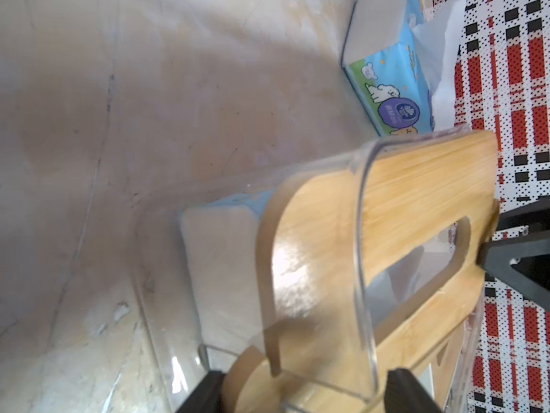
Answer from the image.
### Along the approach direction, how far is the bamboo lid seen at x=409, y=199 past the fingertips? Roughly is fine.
4 centimeters

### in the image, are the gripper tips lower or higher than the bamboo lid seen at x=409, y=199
Lower

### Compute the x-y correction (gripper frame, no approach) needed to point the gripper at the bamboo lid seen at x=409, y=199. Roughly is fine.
Right 4 centimeters and up 4 centimeters

